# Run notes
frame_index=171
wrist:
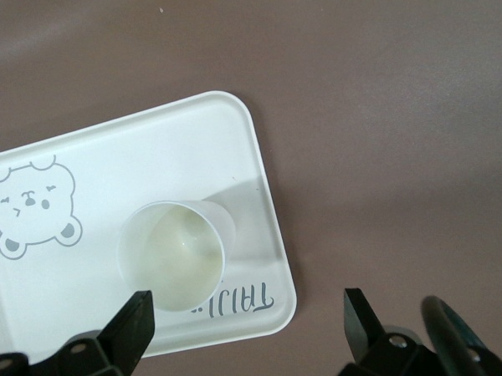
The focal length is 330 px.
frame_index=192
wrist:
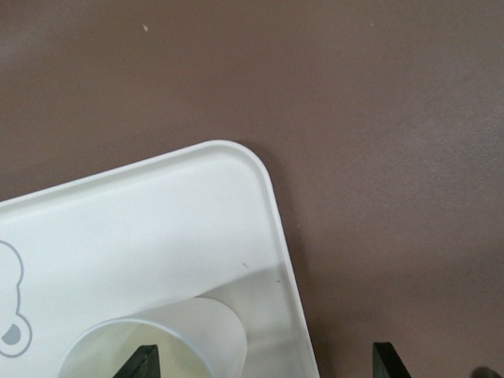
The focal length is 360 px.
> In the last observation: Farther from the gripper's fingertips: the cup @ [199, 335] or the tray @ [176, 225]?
tray
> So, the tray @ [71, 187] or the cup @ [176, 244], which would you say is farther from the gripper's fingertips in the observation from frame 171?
tray
